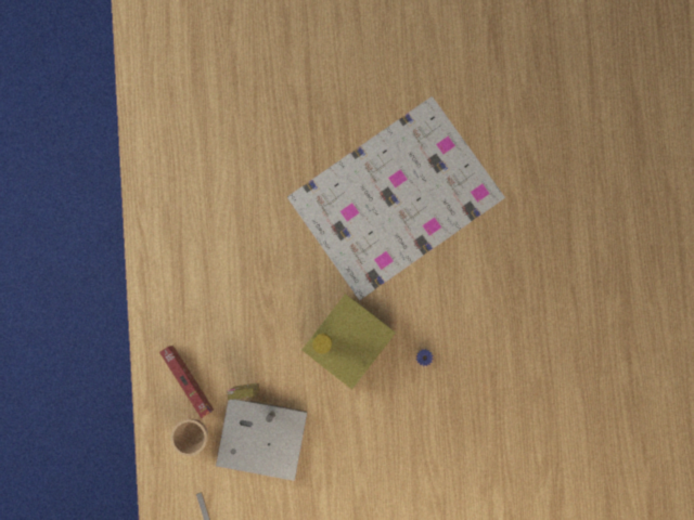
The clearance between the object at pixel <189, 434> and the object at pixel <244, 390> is 62 millimeters.
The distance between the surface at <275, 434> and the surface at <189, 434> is 143 millimeters.
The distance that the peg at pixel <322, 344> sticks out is 65 millimeters.
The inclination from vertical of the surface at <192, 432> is 90 degrees.
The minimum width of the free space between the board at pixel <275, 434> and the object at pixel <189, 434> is 21 millimeters.
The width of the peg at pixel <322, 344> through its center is 28 millimeters.
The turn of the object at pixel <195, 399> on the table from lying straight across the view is 57 degrees.
